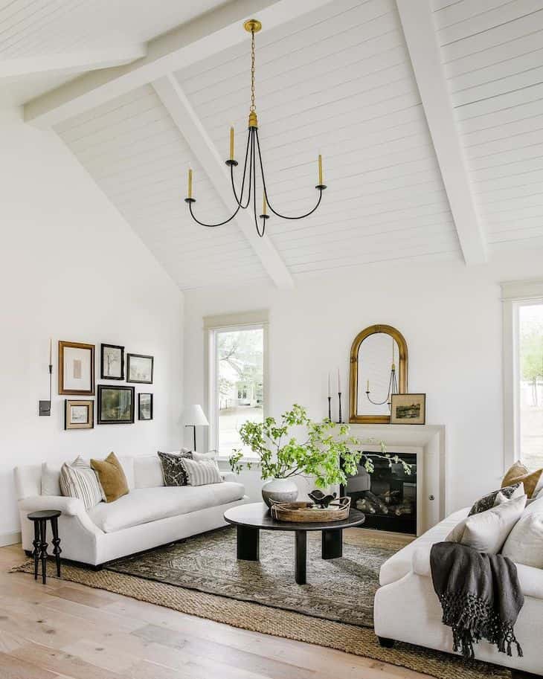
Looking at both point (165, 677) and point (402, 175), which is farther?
point (402, 175)

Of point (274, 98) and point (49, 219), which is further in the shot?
point (49, 219)

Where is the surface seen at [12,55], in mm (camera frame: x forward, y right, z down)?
(4199, -1828, -2004)

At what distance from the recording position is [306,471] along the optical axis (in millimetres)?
4062

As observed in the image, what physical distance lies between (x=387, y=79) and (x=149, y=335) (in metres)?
3.84

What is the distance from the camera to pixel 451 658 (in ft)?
9.41

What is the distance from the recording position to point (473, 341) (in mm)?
5477

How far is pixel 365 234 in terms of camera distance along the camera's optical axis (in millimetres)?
5770

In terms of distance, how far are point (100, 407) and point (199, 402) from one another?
1358 millimetres

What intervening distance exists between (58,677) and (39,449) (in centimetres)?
311

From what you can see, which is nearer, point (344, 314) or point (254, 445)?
point (254, 445)

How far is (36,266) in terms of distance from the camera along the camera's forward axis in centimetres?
561

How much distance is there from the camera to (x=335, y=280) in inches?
249

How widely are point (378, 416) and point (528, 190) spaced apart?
2.45m

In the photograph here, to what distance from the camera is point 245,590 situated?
12.5 ft

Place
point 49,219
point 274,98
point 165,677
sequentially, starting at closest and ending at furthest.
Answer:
point 165,677 < point 274,98 < point 49,219

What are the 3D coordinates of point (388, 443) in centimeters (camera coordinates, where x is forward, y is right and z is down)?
(569, 112, 99)

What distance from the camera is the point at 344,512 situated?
4055 mm

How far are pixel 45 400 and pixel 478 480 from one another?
403 cm

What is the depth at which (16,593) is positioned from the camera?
3.79 meters

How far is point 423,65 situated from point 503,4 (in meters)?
0.60

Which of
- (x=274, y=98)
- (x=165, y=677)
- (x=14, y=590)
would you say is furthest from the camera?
(x=274, y=98)

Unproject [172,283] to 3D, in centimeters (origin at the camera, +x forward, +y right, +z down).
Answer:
(730, -122, -68)
